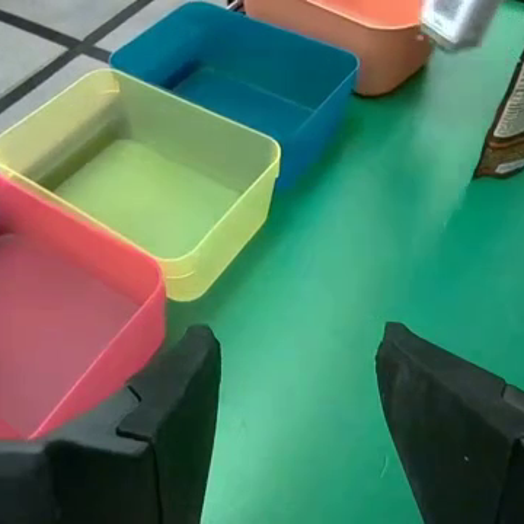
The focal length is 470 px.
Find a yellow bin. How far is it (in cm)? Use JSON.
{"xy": [124, 152], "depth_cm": 42.1}
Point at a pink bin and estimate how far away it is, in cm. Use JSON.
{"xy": [2, 300], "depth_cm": 33.9}
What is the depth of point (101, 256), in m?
0.313
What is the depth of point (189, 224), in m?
0.377
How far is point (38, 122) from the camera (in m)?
0.360
